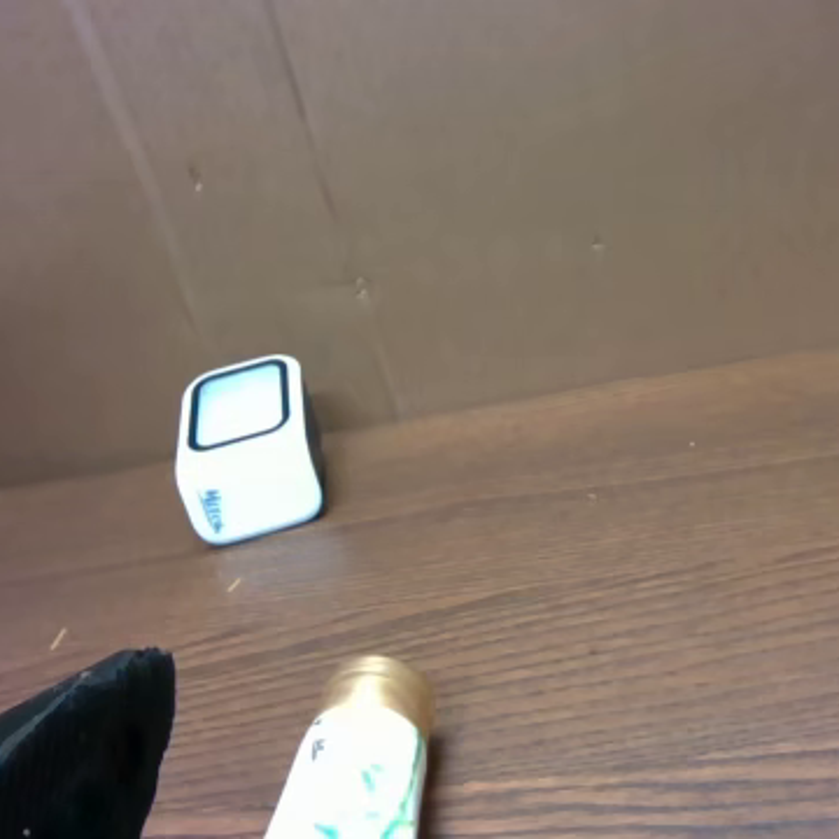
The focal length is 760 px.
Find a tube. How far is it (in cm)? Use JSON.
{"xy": [355, 788], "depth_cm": 26.5}
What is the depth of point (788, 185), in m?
0.576
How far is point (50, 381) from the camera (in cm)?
67.3
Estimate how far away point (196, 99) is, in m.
0.566
